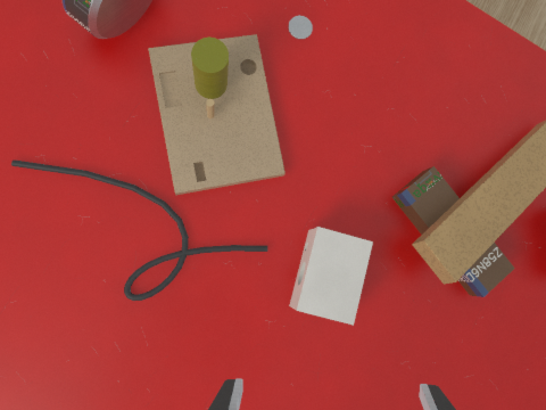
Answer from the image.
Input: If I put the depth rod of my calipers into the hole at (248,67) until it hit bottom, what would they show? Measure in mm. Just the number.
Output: 9
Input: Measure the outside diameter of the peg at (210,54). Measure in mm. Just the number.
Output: 29
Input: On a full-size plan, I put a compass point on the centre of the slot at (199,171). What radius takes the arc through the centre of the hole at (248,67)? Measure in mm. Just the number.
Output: 107
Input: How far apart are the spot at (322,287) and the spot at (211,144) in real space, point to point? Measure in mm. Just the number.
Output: 159
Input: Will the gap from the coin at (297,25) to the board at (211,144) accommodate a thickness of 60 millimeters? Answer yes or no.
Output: no
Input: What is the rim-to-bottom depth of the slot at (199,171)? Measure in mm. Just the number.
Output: 7
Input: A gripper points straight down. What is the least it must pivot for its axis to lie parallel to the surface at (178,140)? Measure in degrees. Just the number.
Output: 90
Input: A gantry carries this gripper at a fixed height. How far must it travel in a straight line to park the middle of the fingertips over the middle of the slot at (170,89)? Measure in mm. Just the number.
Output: 209
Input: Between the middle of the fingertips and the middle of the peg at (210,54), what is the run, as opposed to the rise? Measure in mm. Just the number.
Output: 205
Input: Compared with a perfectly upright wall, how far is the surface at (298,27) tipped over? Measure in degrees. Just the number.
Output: 90
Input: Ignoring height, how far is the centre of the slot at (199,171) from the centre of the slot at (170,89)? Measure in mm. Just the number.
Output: 79
